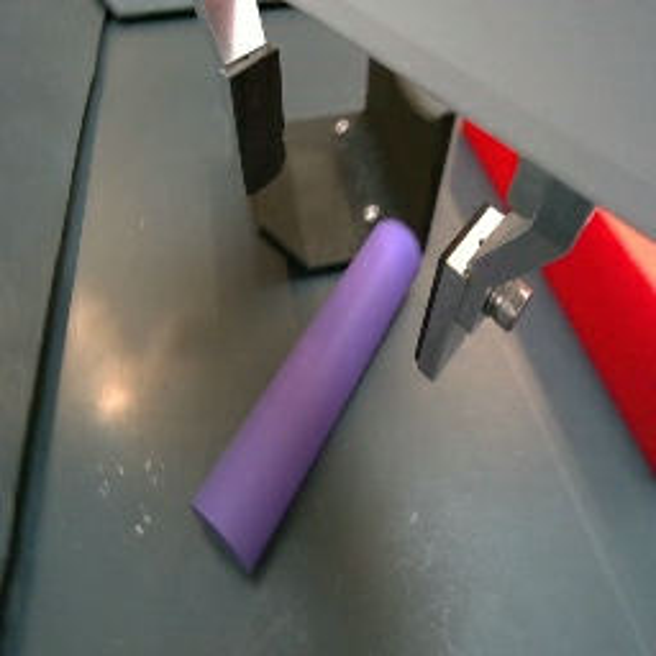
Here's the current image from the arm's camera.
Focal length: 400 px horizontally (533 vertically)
Operator: If you measured straight from the surface at (606, 408) to the surface at (575, 388) with a ruler, what would you get? I need it in m. Number only.
Robot: 0.016
Operator: Which one's nearer, the surface at (29, 249) or the surface at (211, 98)?
Robot: surface at (29, 249)
Operator: What's the depth to the surface at (606, 408)? I need it in m. Number only.
Robot: 0.206
Operator: How far away from the viewer does the surface at (575, 388) sit? I need it in m. Number only.
Robot: 0.212
Operator: what is distance between the surface at (44, 298) and the surface at (98, 413)
I need it in m. Number only.
Robot: 0.063
Operator: Tell me the distance between the camera and the surface at (98, 413). I need it in m. Number only.
Robot: 0.202
